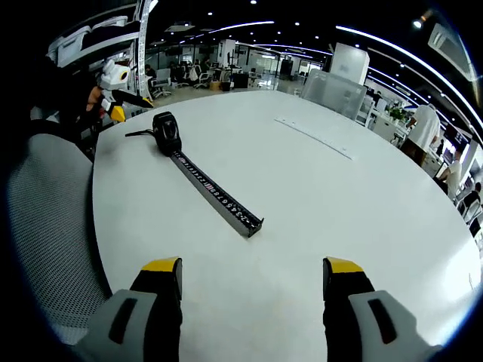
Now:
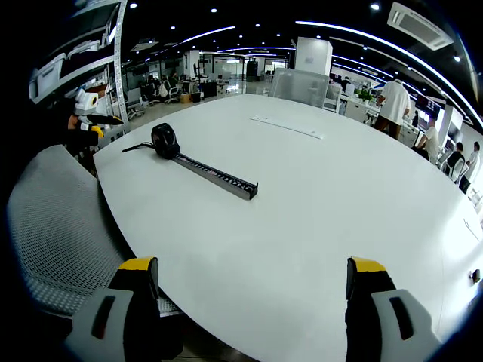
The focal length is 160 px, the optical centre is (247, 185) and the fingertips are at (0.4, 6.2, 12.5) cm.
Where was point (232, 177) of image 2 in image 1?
[233, 200]
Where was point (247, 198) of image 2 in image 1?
[246, 234]
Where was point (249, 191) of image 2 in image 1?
[249, 227]
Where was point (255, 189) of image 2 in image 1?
[258, 225]
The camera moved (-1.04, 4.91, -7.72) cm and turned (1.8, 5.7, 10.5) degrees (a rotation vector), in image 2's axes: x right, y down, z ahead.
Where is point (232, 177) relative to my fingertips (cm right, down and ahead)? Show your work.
Match in image 1: (233, 200)
Lens distortion: small
Without the rotation = (233, 200) rotated by (-1.8, -5.7, -10.5) degrees = (220, 209)
Disparity in y = 209 - 177 = 32 px
Pixels from centre = 209 - 185 = 24 px
Depth = (focal length * move down - pixels from centre * move ahead) / disparity = (160 * 4.91 - 24 * (-7.72)) / 32 = (785.6 - (-185.28)) / 32 = 970.88 / 32 = 30.3 cm
Right of the camera = (x - centre x) * depth / focal length = (232 - 247) * 30.3 / 160 = -2.8 cm
Down from the camera = (y - centre y) * depth / focal length = (177 - 185) * 30.3 / 160 = -1.5 cm
Offset = (right, down, depth) - fingertips = (-2.8, -1.5, 30.3) - (0.4, 6.2, 12.5) = (-3.2, -7.7, 17.8) cm
Between the fingers? no
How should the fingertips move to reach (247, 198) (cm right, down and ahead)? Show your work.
Match in image 1: (246, 234)
Lens distortion: small
Without the rotation = (246, 234) rotated by (-1.8, -5.7, -10.5) degrees = (240, 240)
Disparity in y = 240 - 198 = 42 px
Pixels from centre = 240 - 185 = 55 px
Depth = (focal length * move down - pixels from centre * move ahead) / disparity = (160 * 4.91 - 55 * (-7.72)) / 42 = (785.6 - (-424.6)) / 42 = 1210.2 / 42 = 28.8 cm
Right of the camera = (x - centre x) * depth / focal length = (247 - 247) * 28.8 / 160 = 0.0 cm
Down from the camera = (y - centre y) * depth / focal length = (198 - 185) * 28.8 / 160 = 2.3 cm
Offset = (right, down, depth) - fingertips = (0.0, 2.3, 28.8) - (0.4, 6.2, 12.5) = (-0.4, -3.9, 16.3) cm
Between the fingers? no
